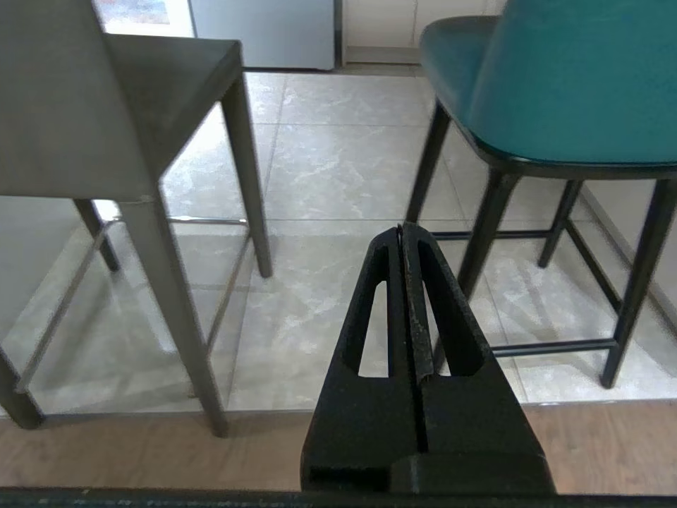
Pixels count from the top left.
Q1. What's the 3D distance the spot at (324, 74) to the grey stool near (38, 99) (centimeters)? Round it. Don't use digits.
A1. one hundred eighty-seven centimetres

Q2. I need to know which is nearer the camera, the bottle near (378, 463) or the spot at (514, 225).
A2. not in this picture

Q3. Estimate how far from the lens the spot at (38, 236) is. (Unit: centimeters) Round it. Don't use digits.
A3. one hundred seventeen centimetres

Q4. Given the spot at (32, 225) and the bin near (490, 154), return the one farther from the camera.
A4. no bin in this image

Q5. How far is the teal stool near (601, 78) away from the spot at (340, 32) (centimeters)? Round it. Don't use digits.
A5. one hundred eighty-eight centimetres

